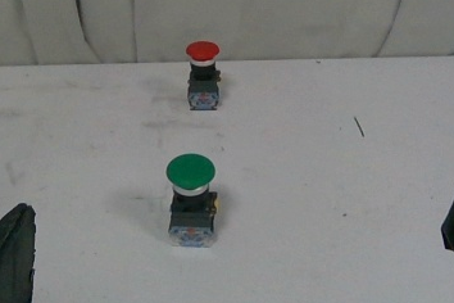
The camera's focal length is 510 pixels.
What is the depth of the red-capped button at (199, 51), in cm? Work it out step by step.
Real size ≈ 3.6 cm
Edges: (186, 51), (218, 51)
Size in pixels = 218 - 186 = 32 px
Depth = focal length * real size / size in pixels = 510 * 3.6 / 32 = 57.4 cm
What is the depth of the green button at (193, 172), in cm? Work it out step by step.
Real size ≈ 3.7 cm
Edges: (167, 172), (214, 172)
Size in pixels = 214 - 167 = 47 px
Depth = focal length * real size / size in pixels = 510 * 3.7 / 47 = 40.1 cm
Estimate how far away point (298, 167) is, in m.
0.510
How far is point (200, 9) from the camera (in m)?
0.651
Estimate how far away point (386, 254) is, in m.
0.411
